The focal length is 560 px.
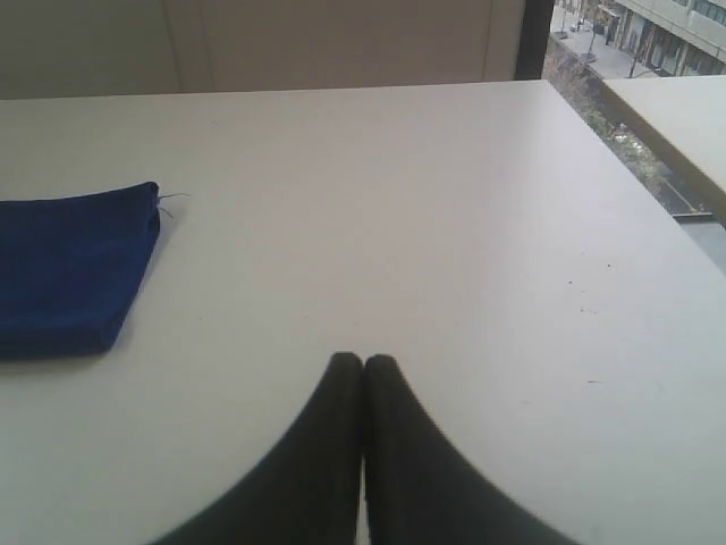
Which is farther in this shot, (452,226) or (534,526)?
(452,226)

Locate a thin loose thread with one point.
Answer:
(168, 195)

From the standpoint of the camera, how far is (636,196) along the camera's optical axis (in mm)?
479

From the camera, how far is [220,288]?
1.282 feet

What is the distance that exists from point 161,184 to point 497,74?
0.796 meters

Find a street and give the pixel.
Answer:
(601, 47)

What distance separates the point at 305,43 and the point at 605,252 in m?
0.767

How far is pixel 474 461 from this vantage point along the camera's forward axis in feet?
0.909

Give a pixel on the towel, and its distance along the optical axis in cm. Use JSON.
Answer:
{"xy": [68, 267], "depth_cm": 40.5}

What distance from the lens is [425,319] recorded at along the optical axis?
360mm

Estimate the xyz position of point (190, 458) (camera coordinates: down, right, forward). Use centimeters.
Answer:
(10.4, -8.6, 28.2)

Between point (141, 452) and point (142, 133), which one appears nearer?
point (141, 452)

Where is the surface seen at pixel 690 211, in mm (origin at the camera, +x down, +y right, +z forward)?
(-37, 320, 550)

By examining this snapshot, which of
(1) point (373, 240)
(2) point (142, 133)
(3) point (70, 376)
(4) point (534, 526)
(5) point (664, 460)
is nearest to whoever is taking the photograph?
(4) point (534, 526)

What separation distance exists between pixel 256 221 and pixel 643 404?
0.304 metres

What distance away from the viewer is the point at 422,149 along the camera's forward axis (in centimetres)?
56.2

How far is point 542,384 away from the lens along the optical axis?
1.036 ft

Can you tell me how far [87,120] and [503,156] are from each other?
0.463 metres

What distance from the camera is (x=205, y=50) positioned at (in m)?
1.007

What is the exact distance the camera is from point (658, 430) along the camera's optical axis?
29.0cm
